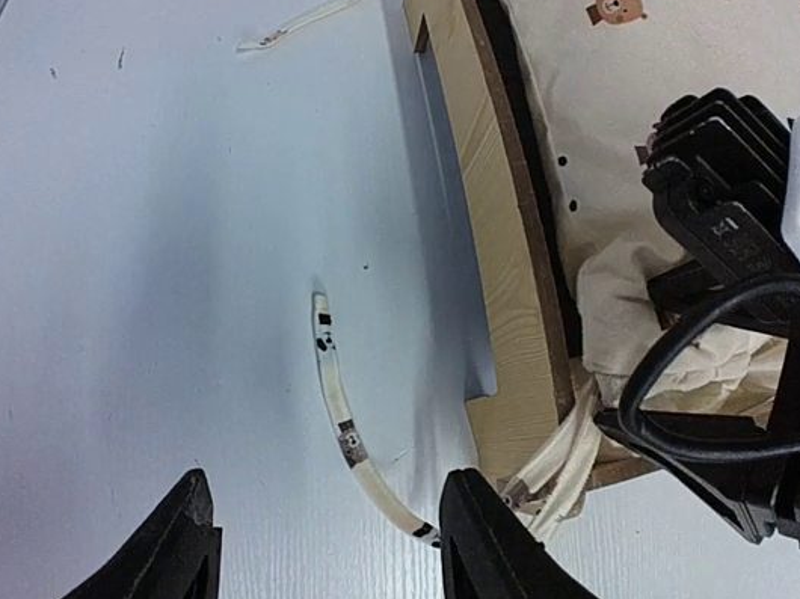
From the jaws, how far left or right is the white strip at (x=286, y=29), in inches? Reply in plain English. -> To line the gripper up with the white strip at (x=286, y=29), it needs to move 1.7 in to the left.
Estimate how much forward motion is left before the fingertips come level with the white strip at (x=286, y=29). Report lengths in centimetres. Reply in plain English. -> In the pointing direction, the distance still to close between the jaws and the white strip at (x=286, y=29) is 36.9 cm.
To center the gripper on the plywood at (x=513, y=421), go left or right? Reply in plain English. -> Horizontally, the plywood at (x=513, y=421) is offset from the gripper to the right.
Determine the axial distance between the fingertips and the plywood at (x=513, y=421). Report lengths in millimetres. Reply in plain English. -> Along the gripper's pointing direction, the plywood at (x=513, y=421) lies ahead of the fingertips by 104 mm.
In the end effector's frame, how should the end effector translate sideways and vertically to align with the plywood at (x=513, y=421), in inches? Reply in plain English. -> To line the gripper up with the plywood at (x=513, y=421) in its own frame, it should move 3.3 in to the right and 3.6 in down.
